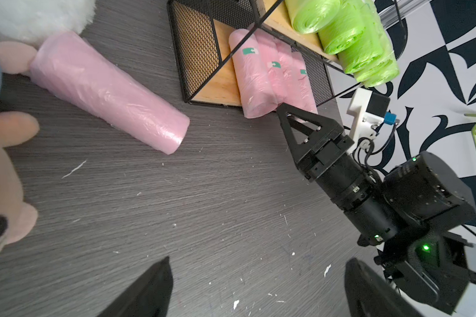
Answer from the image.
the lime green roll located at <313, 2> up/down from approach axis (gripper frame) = Up 11.9 centimeters.
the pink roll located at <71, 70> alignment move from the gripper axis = Left 15.9 centimeters, up 6.7 centimeters.
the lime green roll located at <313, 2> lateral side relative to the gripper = Right.
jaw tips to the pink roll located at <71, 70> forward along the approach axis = 13.2 centimeters.
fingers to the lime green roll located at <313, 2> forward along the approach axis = 18.3 centimeters.
